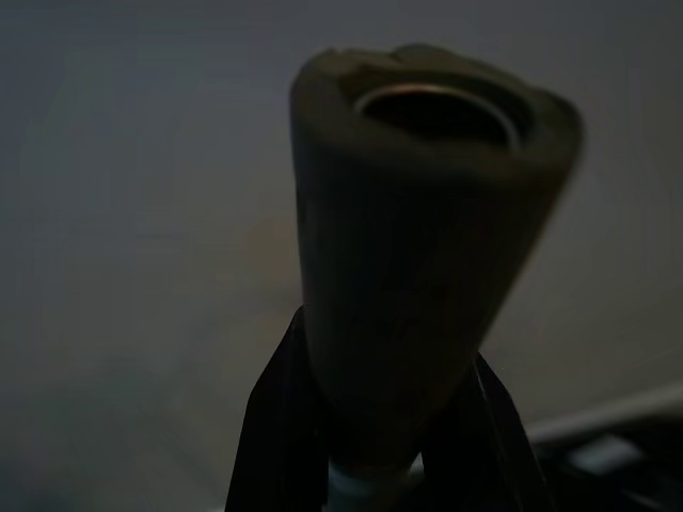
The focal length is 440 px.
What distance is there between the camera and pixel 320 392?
0.224 feet

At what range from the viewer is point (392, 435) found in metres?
0.069

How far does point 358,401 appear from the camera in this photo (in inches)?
2.47

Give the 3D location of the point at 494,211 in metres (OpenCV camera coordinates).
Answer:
(0.015, -0.004, 0.045)

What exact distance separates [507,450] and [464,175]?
44 millimetres

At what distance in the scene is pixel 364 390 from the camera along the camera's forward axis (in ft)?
0.196

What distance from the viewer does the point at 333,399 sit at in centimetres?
6.6

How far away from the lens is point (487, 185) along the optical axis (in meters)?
0.043

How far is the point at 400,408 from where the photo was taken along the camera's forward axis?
0.062m

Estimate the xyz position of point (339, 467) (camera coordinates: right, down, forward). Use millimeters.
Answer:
(-1, 40, 80)

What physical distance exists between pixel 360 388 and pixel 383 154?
0.033 m

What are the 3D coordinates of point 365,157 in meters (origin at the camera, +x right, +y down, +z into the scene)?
(0.002, -0.009, 0.042)

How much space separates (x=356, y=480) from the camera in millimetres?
80

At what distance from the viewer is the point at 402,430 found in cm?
6.8

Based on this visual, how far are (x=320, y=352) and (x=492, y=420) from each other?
0.095 feet
